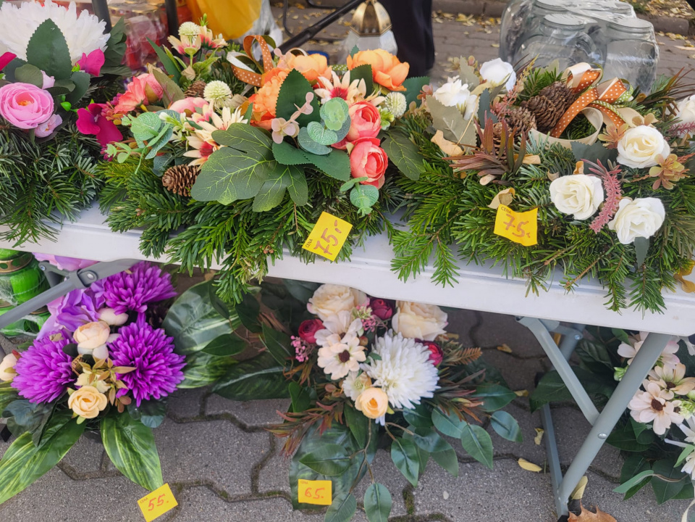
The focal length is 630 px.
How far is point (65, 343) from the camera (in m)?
1.115
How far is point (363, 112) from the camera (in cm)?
79.2
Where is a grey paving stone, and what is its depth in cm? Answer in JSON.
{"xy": [210, 454], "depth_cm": 122.6}
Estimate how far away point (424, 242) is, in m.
0.804
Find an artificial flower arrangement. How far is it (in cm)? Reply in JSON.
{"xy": [251, 152], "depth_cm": 76.9}
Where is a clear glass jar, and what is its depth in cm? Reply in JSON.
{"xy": [558, 42], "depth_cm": 118.4}
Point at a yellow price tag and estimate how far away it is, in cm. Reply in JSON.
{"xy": [328, 236], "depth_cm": 79.4}
